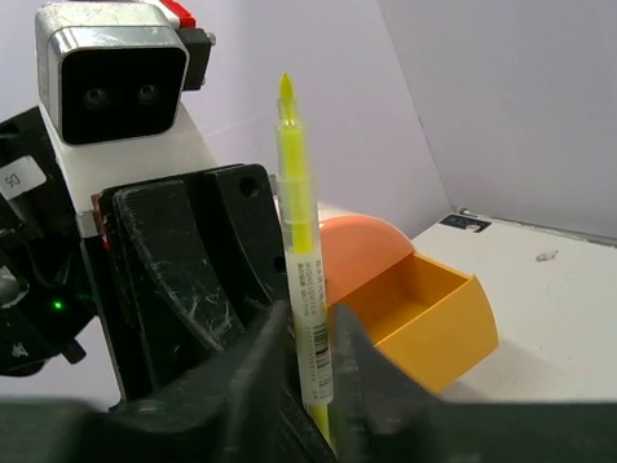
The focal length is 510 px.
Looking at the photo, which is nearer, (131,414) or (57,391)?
(131,414)

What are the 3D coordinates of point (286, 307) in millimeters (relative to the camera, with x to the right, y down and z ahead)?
(-6, 21, 140)

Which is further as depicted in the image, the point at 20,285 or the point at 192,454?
the point at 20,285

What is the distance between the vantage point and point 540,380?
20.42 inches

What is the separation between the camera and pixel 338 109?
0.874 meters

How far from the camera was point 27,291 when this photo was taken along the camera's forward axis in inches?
10.26

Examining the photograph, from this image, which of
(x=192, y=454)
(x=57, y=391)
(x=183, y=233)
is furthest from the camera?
(x=57, y=391)

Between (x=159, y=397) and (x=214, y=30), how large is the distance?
776mm

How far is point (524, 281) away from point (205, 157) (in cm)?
58.9

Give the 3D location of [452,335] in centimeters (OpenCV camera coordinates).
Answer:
(12.4, 9.0, 42.8)

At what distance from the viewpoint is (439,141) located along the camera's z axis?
93.1 cm

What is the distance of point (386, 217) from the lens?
95.0 centimetres

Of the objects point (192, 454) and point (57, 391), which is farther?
point (57, 391)

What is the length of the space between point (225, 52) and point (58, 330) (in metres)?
0.610

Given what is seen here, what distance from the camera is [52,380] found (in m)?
0.767

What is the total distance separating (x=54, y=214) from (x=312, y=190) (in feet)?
0.512

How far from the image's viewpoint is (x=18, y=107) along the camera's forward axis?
0.692 m

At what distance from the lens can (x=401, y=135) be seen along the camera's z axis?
3.055 ft

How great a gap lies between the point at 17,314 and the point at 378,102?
2.454 feet

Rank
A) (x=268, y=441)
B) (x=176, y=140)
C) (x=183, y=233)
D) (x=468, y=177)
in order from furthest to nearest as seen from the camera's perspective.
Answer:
(x=468, y=177), (x=176, y=140), (x=183, y=233), (x=268, y=441)

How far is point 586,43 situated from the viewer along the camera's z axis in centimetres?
59.6

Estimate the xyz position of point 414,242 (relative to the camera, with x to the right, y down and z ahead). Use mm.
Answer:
(194, 21, 920)
